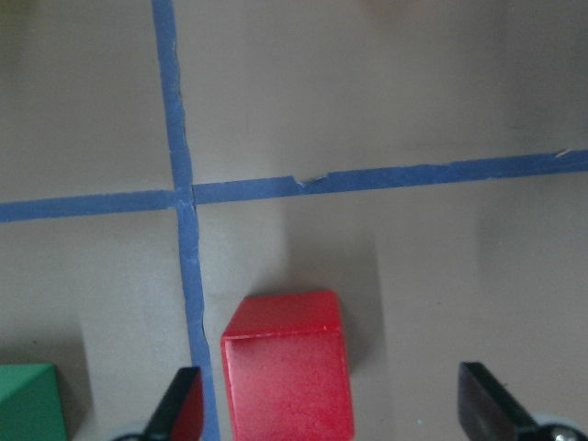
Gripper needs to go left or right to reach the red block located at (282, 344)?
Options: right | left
left
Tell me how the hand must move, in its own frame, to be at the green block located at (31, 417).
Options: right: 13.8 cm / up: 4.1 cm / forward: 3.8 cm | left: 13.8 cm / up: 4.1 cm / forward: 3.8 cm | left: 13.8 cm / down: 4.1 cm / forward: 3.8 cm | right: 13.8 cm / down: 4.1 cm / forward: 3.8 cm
left: 13.8 cm / down: 4.1 cm / forward: 3.8 cm
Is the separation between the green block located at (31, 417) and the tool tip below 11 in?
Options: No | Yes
Yes
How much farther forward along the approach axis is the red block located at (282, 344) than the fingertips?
0.9 cm
